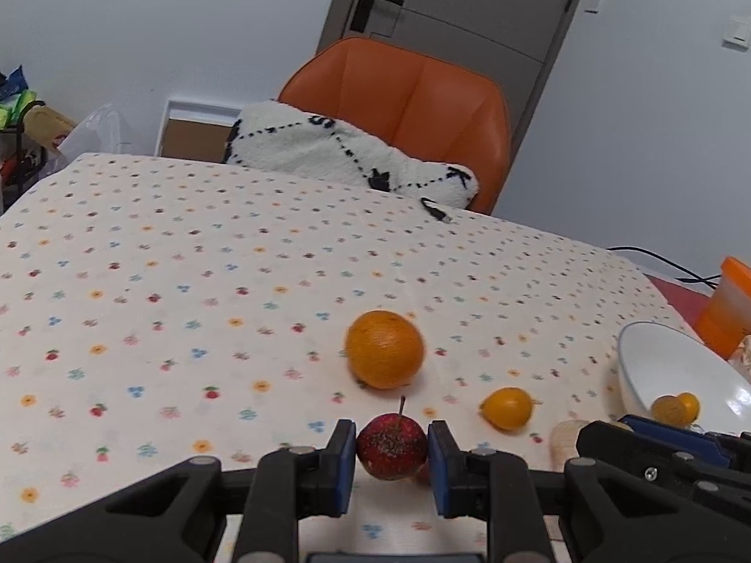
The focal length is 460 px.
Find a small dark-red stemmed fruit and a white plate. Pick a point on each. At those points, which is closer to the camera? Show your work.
Small dark-red stemmed fruit: pixel (393, 446), depth ≈ 14.6 cm
White plate: pixel (661, 361), depth ≈ 33.5 cm
Depths: 14.6 < 33.5
Closer: small dark-red stemmed fruit
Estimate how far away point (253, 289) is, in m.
0.276
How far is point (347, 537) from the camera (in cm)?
16.7
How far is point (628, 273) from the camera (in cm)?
55.7
